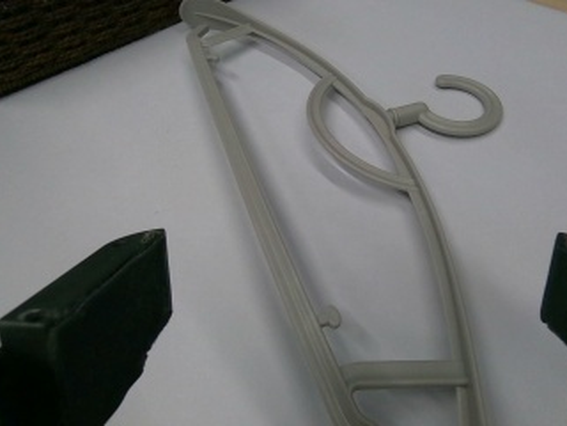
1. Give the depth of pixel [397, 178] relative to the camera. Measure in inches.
9
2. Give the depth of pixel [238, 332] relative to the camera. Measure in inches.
7
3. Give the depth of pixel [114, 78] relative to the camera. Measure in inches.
13
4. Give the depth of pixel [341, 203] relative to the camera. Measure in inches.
9
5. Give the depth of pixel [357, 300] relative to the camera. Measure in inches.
7
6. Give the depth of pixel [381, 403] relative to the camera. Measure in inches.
6
